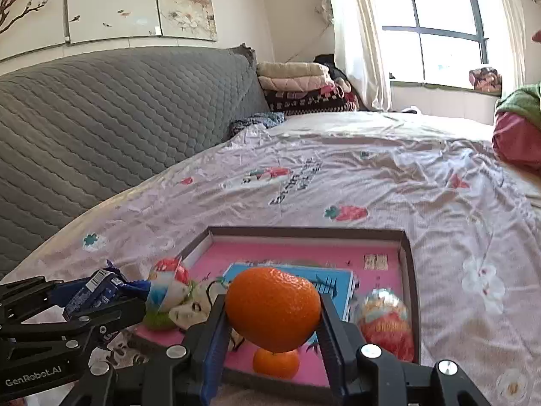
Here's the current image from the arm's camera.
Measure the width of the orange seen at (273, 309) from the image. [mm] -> 39
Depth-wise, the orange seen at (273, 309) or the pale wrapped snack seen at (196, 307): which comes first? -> orange
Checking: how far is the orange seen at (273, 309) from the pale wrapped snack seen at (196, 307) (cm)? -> 15.3
